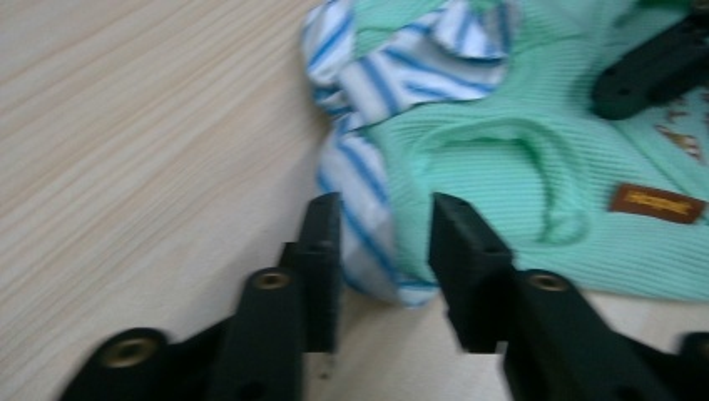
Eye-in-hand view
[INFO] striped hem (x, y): (368, 226)
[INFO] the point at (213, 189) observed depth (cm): 14.2
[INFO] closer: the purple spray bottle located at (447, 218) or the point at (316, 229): purple spray bottle not visible
